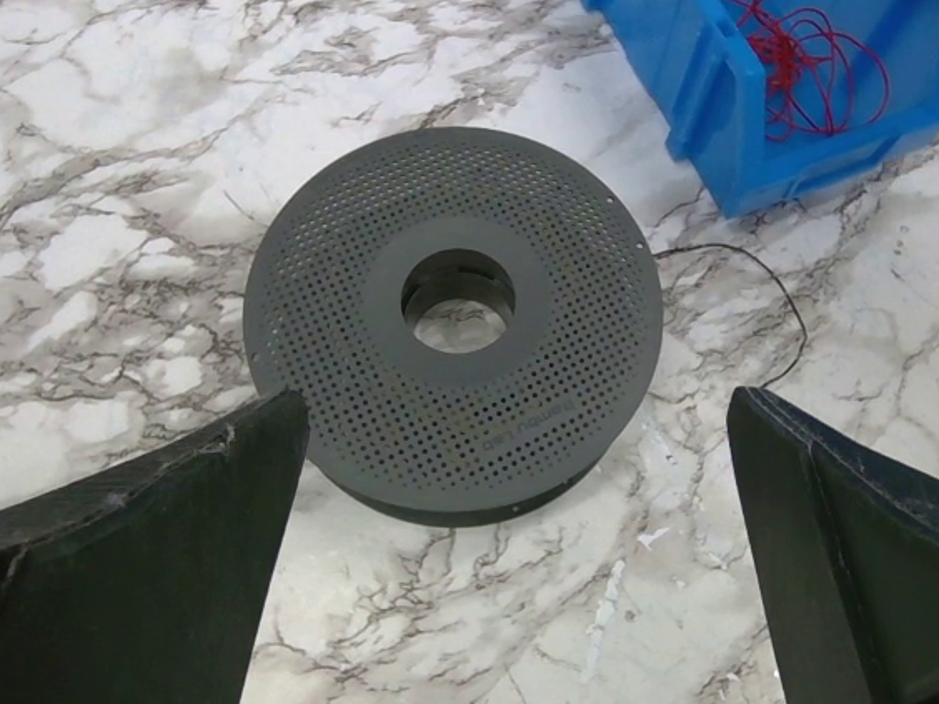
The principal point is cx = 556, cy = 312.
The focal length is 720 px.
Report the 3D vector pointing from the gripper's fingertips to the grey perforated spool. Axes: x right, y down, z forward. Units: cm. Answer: (-4.4, -6.9, 21.5)
